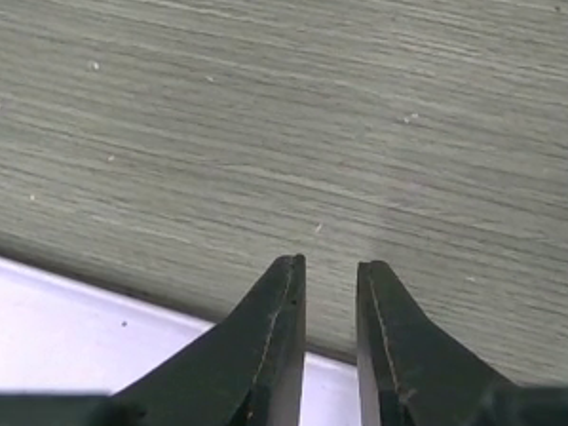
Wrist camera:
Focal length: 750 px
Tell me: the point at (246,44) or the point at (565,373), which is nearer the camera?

point at (565,373)

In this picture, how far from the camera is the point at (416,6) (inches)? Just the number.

9.9

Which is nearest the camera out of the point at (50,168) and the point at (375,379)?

point at (375,379)

